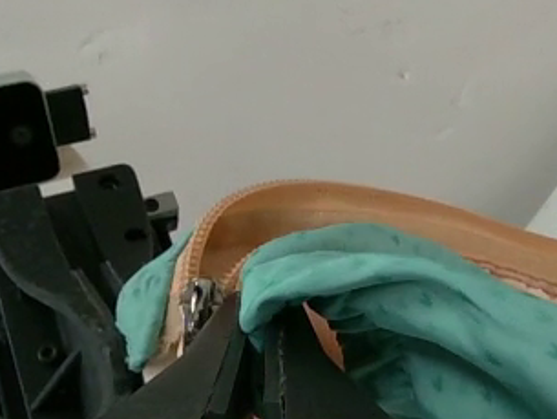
the spot at pixel 212,324/the spot at pixel 19,392 farther from lens	spot at pixel 19,392
camera range to the spot at pixel 484,139 (cm)	69
lens-to-spot at pixel 338,416 distance (cm)	8
larger camera distance the spot at pixel 517,68 or the spot at pixel 552,394	spot at pixel 517,68
distance from the spot at pixel 552,394 to the spot at pixel 517,68 (cm)	60
